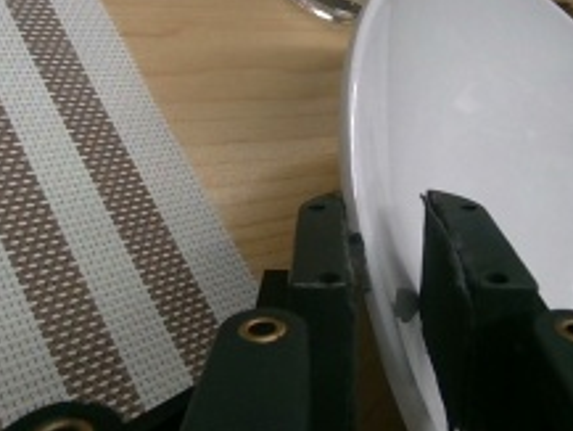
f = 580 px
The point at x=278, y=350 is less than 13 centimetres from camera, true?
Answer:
Yes.
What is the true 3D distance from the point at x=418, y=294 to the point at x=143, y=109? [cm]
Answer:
9.1 centimetres.
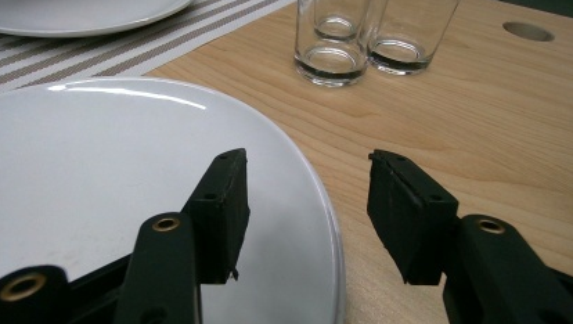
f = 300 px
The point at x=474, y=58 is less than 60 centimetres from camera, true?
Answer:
Yes.
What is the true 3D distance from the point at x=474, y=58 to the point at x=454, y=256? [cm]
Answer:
26.6 centimetres.
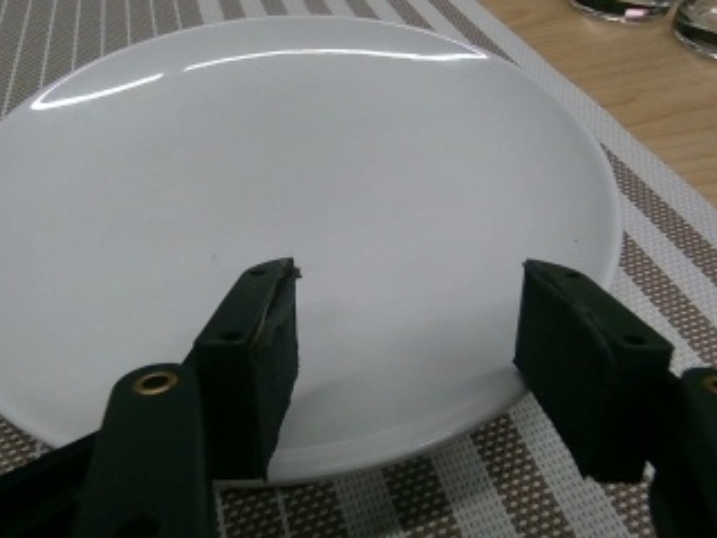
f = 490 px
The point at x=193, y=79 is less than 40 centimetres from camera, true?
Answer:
Yes.
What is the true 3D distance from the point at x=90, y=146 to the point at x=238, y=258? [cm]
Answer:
7.9 centimetres.
